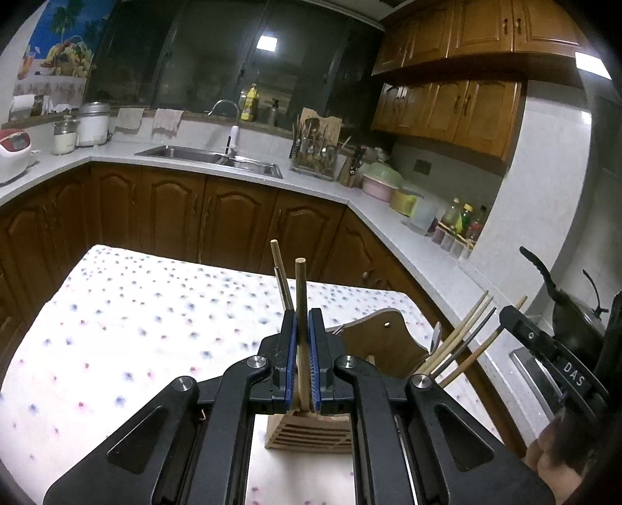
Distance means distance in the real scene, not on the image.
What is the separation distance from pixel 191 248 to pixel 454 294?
3.926 ft

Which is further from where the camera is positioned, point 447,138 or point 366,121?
point 366,121

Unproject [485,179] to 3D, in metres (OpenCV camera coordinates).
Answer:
(0.951, -0.389, 0.905)

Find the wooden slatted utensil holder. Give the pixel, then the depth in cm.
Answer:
[311,430], 16.8 cm

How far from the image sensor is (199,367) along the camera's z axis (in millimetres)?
273

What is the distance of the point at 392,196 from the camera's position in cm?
146.1

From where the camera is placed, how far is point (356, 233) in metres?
1.071

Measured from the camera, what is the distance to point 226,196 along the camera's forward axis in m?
1.095

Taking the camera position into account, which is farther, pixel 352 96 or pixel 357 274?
pixel 352 96

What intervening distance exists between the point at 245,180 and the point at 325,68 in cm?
121.7

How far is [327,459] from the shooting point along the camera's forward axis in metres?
0.204

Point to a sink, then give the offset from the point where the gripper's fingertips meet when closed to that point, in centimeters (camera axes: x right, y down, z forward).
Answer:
(210, 155), offset (-54.8, -65.2, 119.7)

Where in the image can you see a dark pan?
[575,318]

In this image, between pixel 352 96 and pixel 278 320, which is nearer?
pixel 278 320

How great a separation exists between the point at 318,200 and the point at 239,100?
103.0 cm

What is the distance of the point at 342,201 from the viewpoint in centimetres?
120.7

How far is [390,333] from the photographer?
19.7 cm

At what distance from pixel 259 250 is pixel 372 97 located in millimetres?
1518

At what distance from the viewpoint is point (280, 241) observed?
1.262 metres

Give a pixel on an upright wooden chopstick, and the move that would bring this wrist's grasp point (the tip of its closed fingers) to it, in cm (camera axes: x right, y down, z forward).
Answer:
(300, 286), offset (0.1, -1.9, -1.4)

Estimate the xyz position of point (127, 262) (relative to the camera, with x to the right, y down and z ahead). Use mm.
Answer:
(-343, 13, 391)

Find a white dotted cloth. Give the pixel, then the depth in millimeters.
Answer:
(135, 311), 307 millimeters

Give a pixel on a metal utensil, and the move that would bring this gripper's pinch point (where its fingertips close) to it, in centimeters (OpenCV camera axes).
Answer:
[435,336], offset (14.1, 4.9, 7.8)
